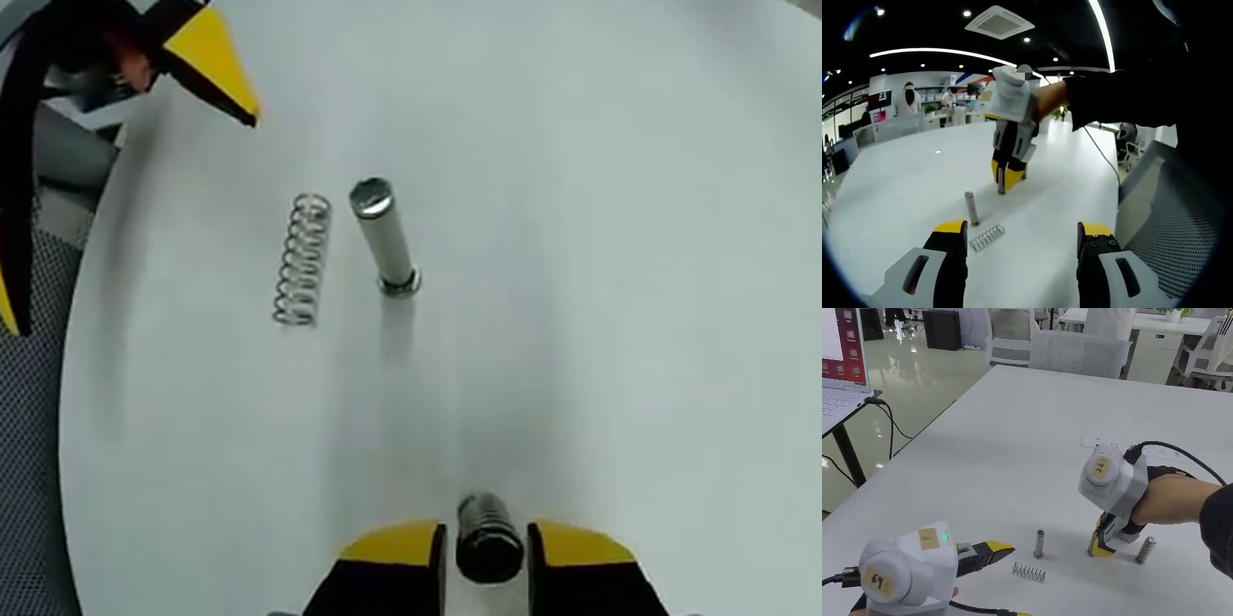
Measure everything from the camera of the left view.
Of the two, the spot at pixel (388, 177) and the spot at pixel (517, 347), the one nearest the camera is the spot at pixel (517, 347).
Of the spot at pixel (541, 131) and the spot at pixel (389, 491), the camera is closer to the spot at pixel (389, 491).
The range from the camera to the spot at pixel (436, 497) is 13.2 centimetres.
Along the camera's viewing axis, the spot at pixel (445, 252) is 16.2 centimetres out.
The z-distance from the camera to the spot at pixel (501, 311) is 15.2 centimetres.
